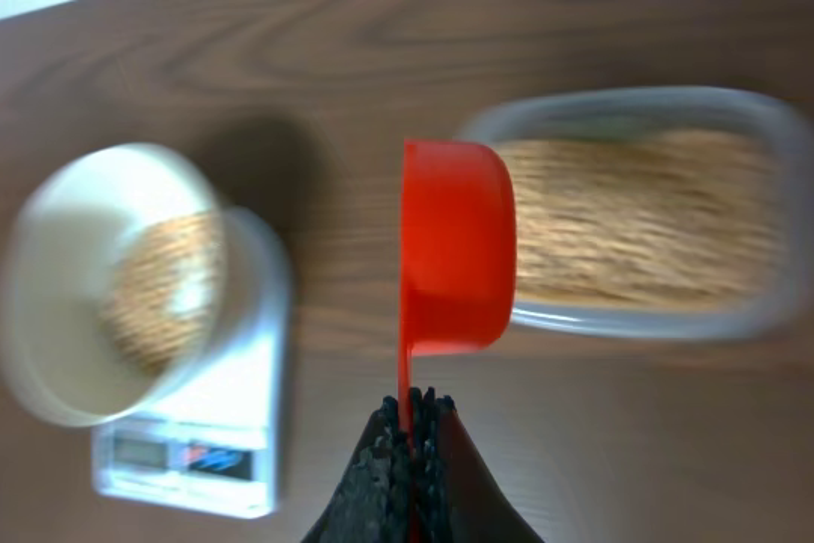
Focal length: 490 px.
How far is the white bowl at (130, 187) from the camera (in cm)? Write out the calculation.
Actual size ≈ 16.5 cm
Edge pixels: (107, 150), (107, 420)
Apparent size = 420 − 150 = 270 px
Distance from the camera = focal length × actual size ÷ apparent size = 490 × 16.5 ÷ 270 = 29.9 cm
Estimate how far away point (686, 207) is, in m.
0.24
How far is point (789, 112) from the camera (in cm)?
28.2
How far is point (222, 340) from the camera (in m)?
0.29
